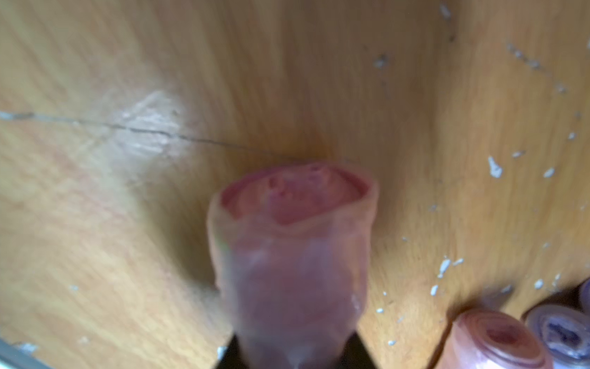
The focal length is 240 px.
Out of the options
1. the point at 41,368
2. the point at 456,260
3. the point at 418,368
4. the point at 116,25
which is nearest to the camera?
the point at 116,25

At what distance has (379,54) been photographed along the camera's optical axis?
0.066 m

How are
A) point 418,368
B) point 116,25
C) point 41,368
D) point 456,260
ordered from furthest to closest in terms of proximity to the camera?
point 418,368, point 456,260, point 41,368, point 116,25

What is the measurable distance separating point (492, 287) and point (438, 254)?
5.9 centimetres

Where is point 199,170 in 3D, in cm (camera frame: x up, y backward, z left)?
(0.4, -6.9, 2.8)

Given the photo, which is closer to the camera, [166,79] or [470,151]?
[166,79]

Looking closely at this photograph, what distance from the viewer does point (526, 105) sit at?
0.087m

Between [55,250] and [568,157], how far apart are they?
7.73 inches

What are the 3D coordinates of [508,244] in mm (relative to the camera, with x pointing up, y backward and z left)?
(-28, -124, -110)

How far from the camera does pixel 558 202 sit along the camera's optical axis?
11.7cm

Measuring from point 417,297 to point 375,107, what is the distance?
4.04 inches

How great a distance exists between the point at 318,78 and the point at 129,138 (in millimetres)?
53

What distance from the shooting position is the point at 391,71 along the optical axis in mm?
69

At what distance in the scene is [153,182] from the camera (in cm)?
6.7

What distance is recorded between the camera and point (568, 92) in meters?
0.088

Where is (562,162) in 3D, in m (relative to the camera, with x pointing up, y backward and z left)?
(0.009, -0.105, -0.116)

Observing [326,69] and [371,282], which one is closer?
[326,69]

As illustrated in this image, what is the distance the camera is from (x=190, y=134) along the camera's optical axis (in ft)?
0.208

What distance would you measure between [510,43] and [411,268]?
0.291 feet

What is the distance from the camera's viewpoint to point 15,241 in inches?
2.59

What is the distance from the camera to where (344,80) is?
0.067m

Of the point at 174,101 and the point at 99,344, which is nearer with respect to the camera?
the point at 174,101

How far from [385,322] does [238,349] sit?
9.4 centimetres
